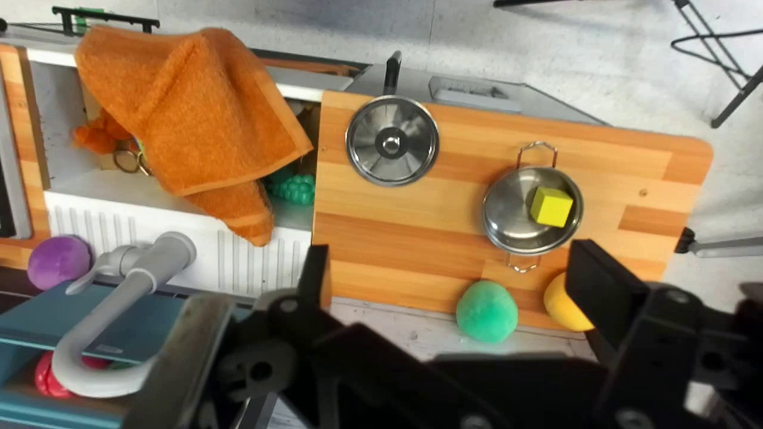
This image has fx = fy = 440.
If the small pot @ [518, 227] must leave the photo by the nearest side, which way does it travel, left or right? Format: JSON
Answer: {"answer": "right"}
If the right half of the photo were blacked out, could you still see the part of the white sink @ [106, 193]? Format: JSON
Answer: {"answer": "yes"}
